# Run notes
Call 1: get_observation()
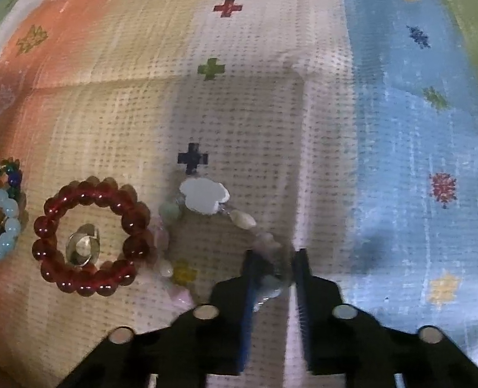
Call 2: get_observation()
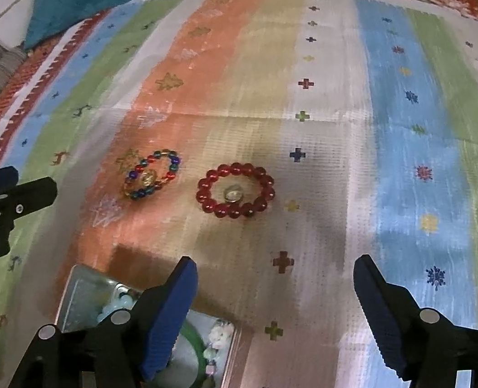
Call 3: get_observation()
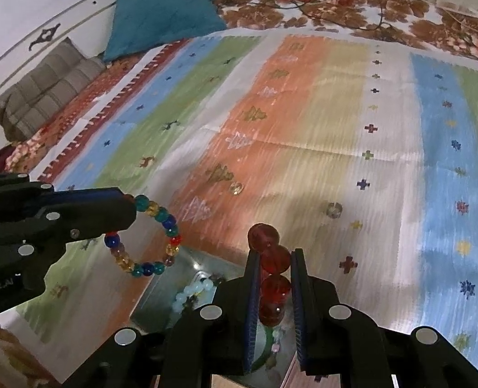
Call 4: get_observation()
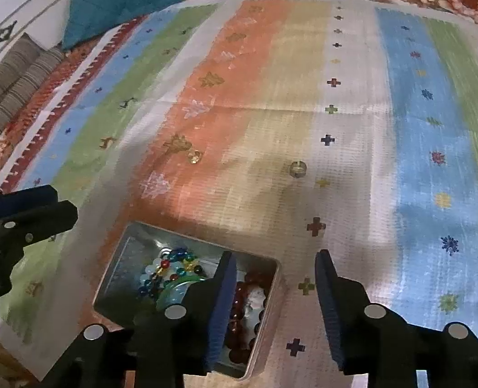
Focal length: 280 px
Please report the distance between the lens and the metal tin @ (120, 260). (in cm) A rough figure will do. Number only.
23
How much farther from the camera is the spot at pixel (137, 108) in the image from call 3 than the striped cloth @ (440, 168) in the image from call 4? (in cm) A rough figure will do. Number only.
30
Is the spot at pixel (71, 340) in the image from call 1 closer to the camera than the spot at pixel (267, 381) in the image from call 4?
yes
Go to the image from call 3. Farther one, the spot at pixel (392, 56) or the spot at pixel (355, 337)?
spot at pixel (392, 56)
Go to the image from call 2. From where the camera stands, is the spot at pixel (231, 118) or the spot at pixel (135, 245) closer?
spot at pixel (135, 245)
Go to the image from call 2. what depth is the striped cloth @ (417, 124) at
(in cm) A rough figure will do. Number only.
27
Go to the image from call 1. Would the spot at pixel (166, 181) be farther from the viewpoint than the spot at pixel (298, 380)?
yes
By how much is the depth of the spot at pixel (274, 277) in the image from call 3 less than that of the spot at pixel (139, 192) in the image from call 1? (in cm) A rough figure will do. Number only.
2
